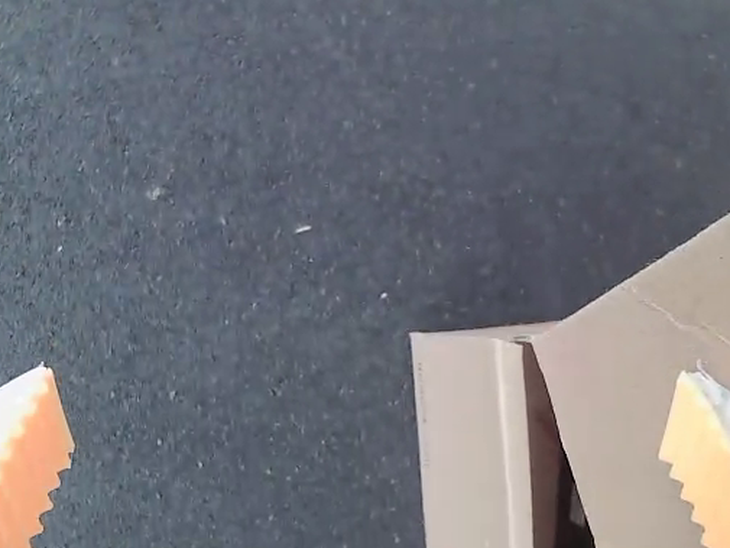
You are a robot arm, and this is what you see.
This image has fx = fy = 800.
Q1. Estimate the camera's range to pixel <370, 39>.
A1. 10.3 in

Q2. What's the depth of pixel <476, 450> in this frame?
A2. 7.5 in

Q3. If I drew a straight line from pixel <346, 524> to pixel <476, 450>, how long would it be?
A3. 2.9 in

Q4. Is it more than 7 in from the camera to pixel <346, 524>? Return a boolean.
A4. True

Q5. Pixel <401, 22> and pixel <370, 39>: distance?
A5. 0.5 in

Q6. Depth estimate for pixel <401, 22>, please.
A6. 10.4 in

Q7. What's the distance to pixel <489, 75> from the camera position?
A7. 10.5 in

